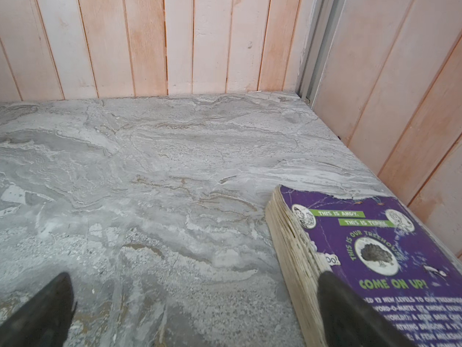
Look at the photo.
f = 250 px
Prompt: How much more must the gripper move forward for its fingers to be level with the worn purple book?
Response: ~7.5 cm

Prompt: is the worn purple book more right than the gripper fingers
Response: yes

